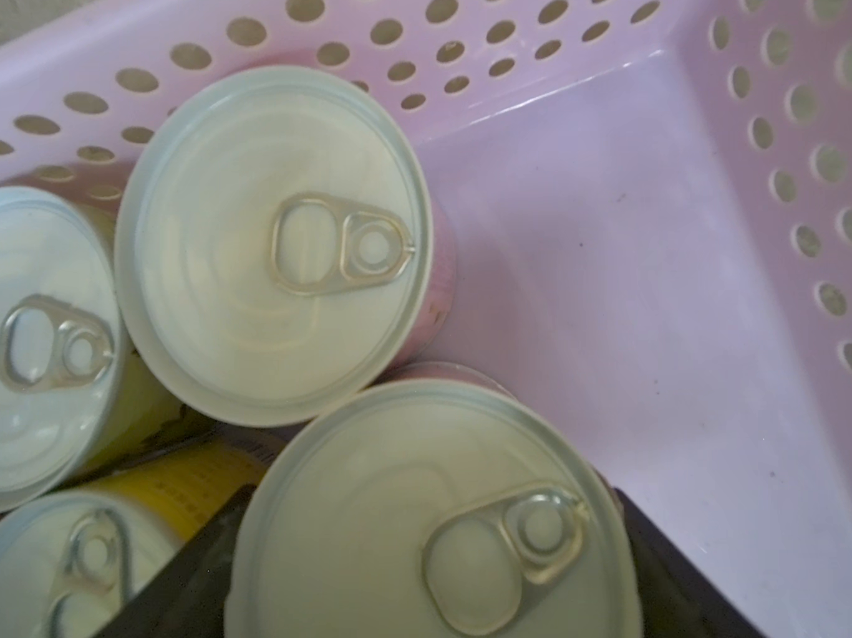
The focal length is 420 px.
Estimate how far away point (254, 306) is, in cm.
9.5
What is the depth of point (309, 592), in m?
0.066
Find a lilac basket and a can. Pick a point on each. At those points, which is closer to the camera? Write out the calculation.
Lilac basket: pixel (703, 104), depth ≈ 13.6 cm
Can: pixel (287, 247), depth ≈ 9.5 cm
Compare the depths: 9.5 < 13.6
Closer: can
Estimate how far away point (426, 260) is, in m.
0.089
